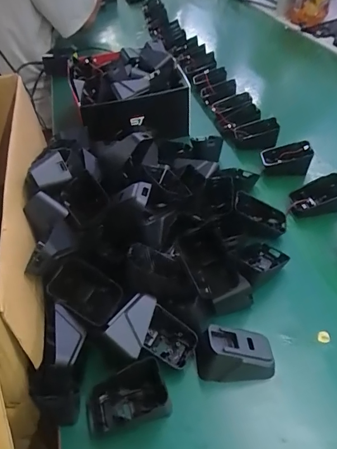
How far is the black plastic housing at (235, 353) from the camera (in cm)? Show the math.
Opposite edges: (195, 353), (272, 353)
Actual size ~ 7.1 cm
Size in the image = 272 - 195 = 77 px
Focal length ~ 380 px
Distance from the camera = focal length * actual size / size in the image = 380 * 7.1 / 77 = 35.0 cm
